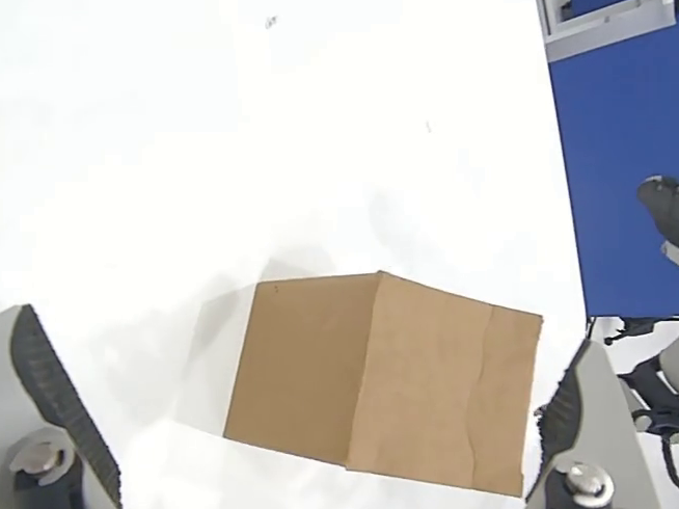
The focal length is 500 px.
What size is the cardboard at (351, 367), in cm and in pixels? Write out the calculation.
Real span ≈ 14.0 cm
Edges: (242, 350), (529, 397)
Span in pixels = √((529 − 242)² + (397 − 350)²) = 291 px
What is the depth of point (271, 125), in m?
0.261
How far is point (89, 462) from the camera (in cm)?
8.3
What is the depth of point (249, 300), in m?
0.253
